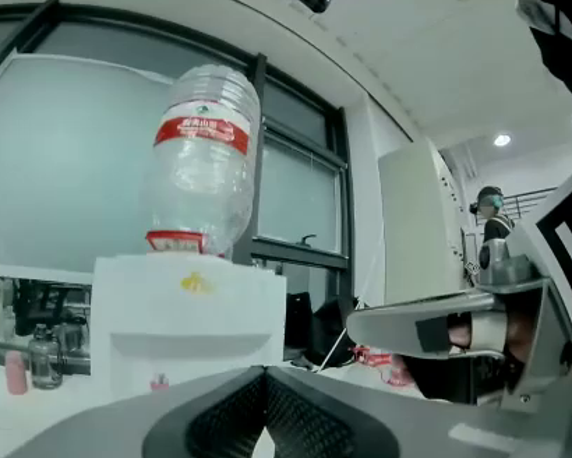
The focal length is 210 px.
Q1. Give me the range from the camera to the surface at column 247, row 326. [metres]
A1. 0.286

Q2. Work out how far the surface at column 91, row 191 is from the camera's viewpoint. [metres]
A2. 0.716

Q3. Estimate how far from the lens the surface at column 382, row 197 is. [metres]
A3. 1.483

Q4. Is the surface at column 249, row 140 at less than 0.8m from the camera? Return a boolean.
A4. True

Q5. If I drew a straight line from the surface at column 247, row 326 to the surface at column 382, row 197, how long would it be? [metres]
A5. 1.461

